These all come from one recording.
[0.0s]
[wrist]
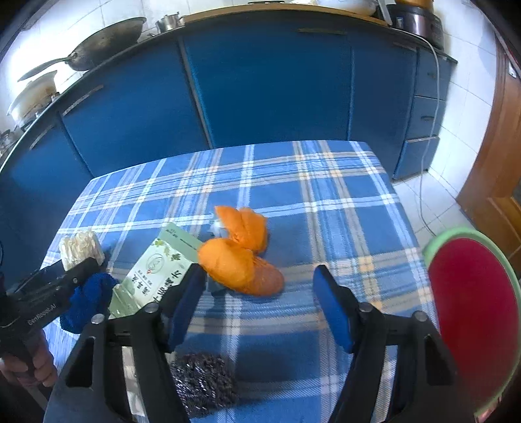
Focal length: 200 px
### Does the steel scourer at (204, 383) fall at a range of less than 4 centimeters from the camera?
no

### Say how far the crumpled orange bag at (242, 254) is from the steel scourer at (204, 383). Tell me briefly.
Roughly 8.2 centimeters in a straight line.

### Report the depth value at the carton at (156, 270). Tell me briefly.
Somewhere near 13.5 centimeters.

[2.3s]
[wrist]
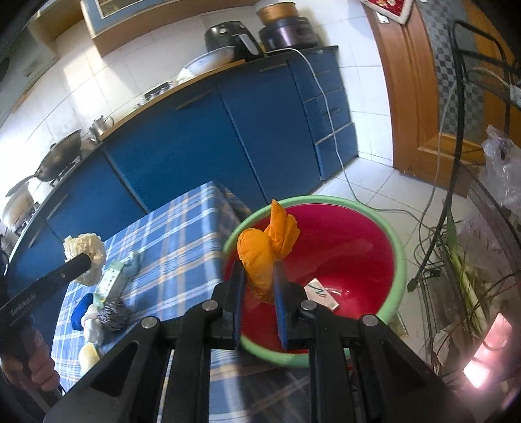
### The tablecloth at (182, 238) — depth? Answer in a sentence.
I'd say 31.3 centimeters.

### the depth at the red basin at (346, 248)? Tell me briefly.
Estimated at 32.5 centimeters.

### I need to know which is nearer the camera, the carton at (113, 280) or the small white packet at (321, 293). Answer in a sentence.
The carton is the nearer one.

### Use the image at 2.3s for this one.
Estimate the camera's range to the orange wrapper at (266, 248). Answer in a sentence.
It's 11.7 centimeters away.

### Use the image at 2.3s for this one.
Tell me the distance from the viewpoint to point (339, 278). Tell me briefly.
39.6 centimeters, roughly.

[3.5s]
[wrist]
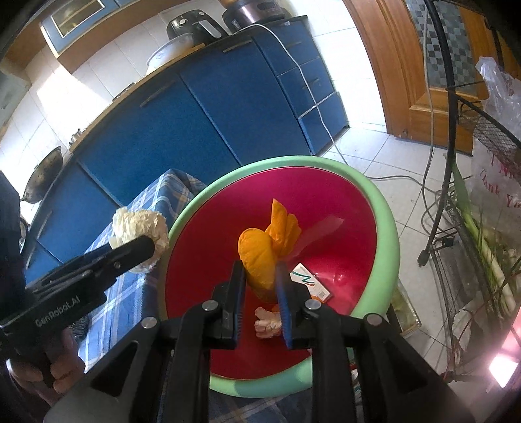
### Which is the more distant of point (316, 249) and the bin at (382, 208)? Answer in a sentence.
The farther one is point (316, 249).

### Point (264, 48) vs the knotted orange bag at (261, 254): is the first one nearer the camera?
no

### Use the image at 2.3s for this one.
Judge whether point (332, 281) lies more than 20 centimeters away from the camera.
yes

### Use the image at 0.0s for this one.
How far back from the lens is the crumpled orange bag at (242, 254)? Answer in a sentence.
The depth is 12.2 centimeters.

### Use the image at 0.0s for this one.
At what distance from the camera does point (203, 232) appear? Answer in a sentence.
That's 18.8 centimeters.

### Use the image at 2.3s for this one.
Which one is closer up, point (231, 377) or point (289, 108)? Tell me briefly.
Point (231, 377), it seems.

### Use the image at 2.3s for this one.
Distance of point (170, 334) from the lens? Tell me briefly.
Roughly 6.0 centimeters from the viewpoint.

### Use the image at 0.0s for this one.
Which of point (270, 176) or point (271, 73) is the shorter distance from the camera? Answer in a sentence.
Point (270, 176) is in front.

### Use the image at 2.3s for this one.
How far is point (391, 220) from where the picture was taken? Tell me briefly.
Looks like 80.6 centimeters.

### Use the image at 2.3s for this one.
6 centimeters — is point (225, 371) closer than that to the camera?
no

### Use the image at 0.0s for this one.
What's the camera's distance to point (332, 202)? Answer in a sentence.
I'd say 18.7 centimeters.

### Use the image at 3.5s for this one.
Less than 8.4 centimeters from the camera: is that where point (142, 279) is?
no

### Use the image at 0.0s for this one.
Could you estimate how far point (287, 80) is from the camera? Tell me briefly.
44.9 centimeters or so.

